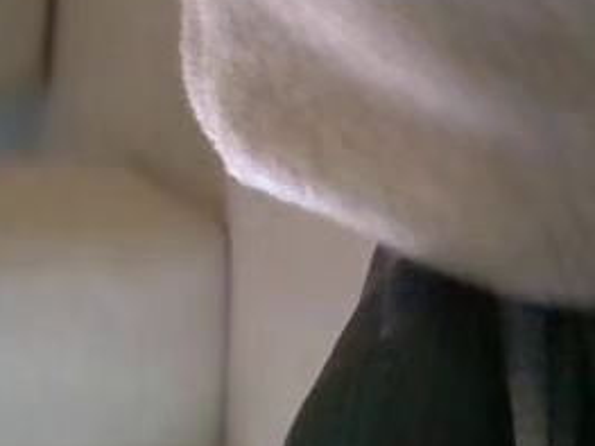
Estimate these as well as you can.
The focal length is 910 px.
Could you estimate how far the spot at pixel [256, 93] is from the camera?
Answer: 7.1 cm
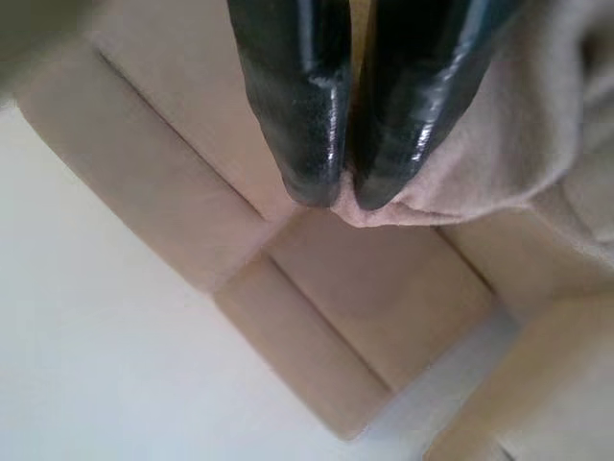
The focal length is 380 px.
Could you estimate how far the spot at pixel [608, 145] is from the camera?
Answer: 8.7 cm
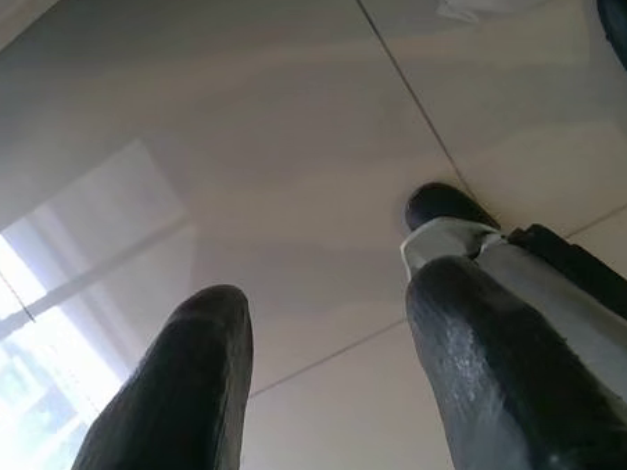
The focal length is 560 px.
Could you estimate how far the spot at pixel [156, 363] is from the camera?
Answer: 7.0 cm
